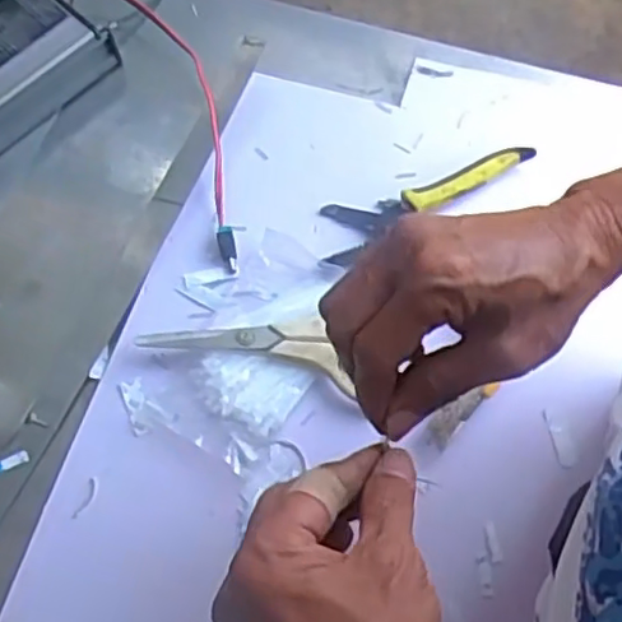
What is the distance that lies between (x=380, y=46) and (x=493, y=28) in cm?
113.8

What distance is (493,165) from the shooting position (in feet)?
1.888

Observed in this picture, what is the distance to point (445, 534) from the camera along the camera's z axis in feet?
1.590

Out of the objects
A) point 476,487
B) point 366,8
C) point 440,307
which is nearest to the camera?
point 440,307

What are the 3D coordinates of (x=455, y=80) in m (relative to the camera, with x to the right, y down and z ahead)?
(0.116, -0.184, 0.625)

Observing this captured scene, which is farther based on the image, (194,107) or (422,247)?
(194,107)

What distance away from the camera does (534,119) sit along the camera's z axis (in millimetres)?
604

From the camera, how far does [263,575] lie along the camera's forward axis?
0.950ft

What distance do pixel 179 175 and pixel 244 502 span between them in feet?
0.855

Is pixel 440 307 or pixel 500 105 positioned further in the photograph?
pixel 500 105

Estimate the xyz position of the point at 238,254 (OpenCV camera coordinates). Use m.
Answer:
(-0.052, -0.041, 0.567)

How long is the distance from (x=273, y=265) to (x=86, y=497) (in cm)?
19.9

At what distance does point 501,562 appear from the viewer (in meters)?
0.476

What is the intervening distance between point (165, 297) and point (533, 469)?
275 mm

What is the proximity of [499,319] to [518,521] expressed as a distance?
217mm

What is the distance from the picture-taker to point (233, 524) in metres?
0.498

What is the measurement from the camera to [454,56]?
2.093 feet

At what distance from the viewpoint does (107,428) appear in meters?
0.525

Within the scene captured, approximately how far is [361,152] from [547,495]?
0.283 m

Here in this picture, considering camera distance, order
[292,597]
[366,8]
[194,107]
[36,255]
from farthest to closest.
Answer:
[366,8] → [194,107] → [36,255] → [292,597]

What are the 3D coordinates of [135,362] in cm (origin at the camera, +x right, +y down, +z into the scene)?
(-12.0, 3.5, 54.0)

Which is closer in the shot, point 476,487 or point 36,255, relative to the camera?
point 476,487

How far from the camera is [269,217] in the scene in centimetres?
58.3
